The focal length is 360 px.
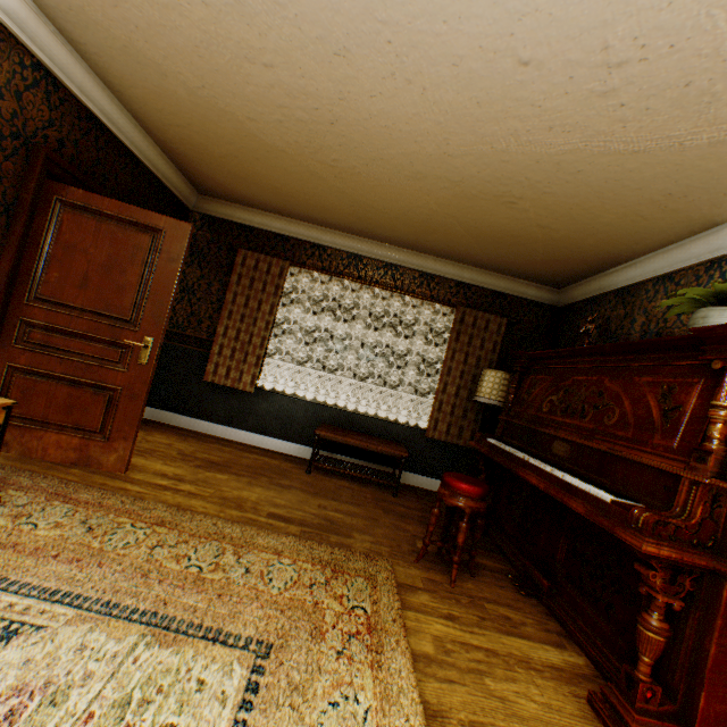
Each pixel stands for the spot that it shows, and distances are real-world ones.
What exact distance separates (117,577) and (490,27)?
3367 mm

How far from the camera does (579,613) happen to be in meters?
2.44

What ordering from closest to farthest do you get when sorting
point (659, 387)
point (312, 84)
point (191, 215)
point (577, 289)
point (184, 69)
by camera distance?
point (659, 387)
point (312, 84)
point (184, 69)
point (577, 289)
point (191, 215)

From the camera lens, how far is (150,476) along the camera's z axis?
322cm

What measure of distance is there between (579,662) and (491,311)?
4.03 metres

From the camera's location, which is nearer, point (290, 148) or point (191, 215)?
point (290, 148)

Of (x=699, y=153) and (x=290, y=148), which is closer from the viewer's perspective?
(x=699, y=153)

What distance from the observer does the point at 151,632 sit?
1567 millimetres

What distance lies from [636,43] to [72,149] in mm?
4056

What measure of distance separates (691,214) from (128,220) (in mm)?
4594

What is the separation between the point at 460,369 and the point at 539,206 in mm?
2383

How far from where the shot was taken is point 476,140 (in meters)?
2.65

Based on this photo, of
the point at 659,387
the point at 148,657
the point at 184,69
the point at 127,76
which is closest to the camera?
the point at 148,657

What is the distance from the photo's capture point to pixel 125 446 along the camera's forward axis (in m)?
3.14

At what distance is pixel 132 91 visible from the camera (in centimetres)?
312

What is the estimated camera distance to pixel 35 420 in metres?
3.01

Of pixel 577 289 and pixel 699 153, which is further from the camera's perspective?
pixel 577 289

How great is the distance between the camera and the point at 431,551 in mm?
3162

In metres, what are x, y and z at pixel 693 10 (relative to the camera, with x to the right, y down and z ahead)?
(1.41, -1.51, 1.56)

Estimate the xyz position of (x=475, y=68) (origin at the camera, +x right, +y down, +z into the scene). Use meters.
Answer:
(0.64, -1.69, 2.09)

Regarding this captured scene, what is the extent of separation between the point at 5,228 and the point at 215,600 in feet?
10.1

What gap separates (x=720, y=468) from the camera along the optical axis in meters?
1.74

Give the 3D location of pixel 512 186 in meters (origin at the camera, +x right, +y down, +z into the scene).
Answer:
(1.27, -1.50, 3.09)
